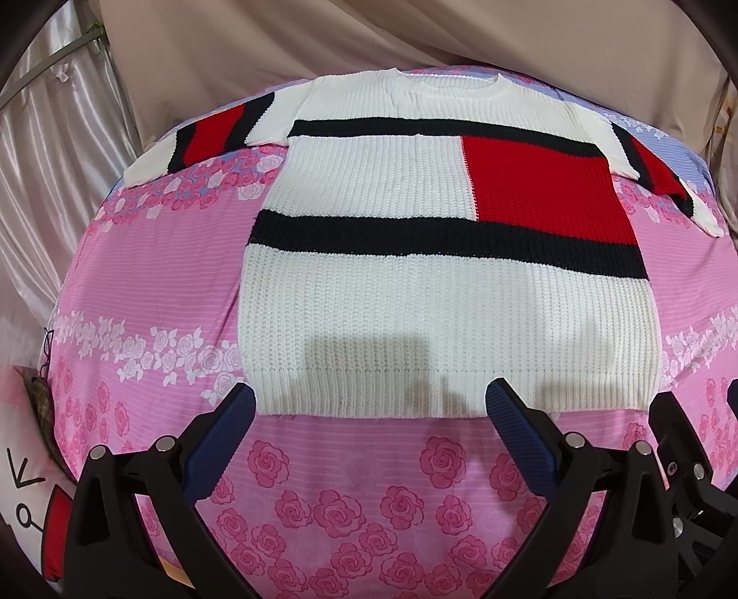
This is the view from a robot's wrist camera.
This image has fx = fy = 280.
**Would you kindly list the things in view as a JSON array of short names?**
["knit sweater", "floral sheet", "gripper arms", "beige fabric backdrop", "shiny silvery curtain", "white item with black markings and a red patch"]

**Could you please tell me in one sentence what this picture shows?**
A knit sweater is laid out flat on a floral-covered surface, with dark robotic gripper arms in the foreground.

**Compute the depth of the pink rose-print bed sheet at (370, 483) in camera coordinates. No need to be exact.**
Around 18 cm.

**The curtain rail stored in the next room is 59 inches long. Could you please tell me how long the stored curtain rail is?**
59 inches

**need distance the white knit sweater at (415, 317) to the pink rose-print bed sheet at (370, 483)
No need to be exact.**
Around 13 cm.

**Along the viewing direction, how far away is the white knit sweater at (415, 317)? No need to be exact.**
Around 22 cm.

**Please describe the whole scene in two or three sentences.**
A white sweater with black bands and a red block is spread out on a pink sheet printed with roses. Beige fabric hangs behind it, and a shiny silvery curtain is on the left. Black gripper parts with dark blue pads reach in from the bottom of the view.

